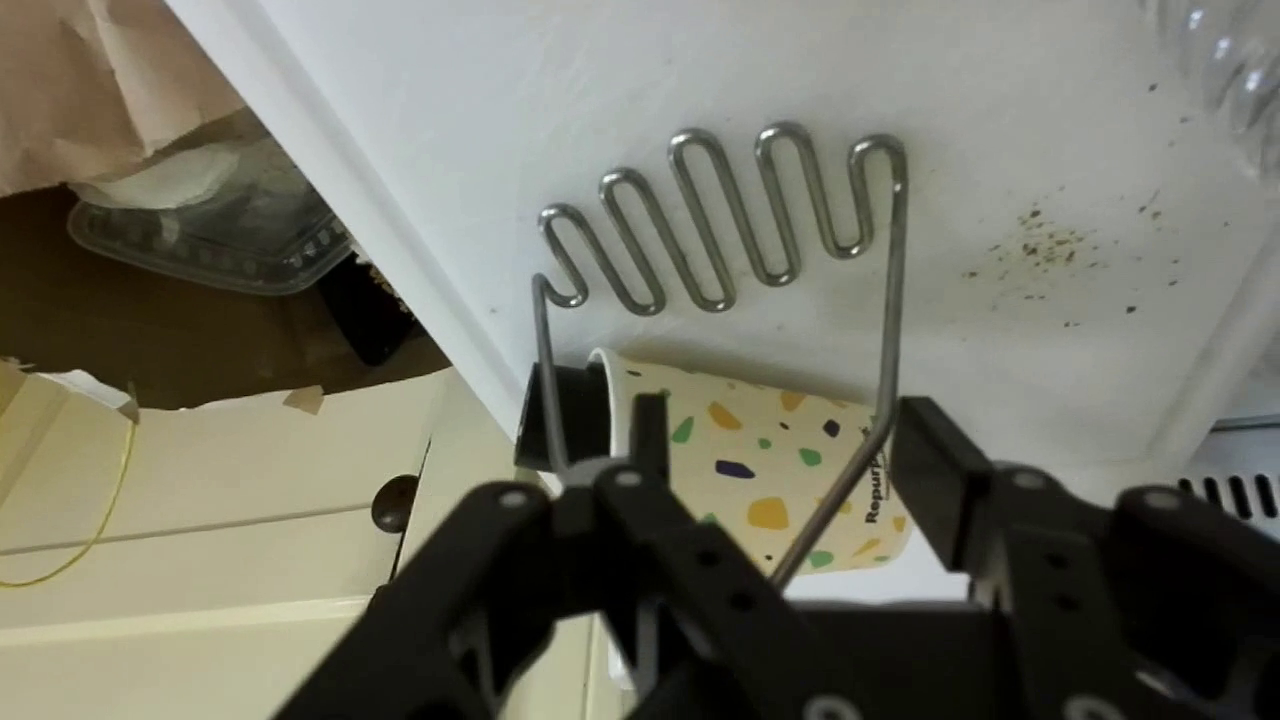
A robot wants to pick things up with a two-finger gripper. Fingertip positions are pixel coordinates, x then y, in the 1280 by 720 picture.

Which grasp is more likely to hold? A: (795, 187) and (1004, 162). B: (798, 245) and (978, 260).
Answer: B

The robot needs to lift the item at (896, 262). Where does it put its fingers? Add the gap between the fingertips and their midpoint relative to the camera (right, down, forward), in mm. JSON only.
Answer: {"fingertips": [[844, 238], [943, 232]], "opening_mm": 27, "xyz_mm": [70, -36, 208]}

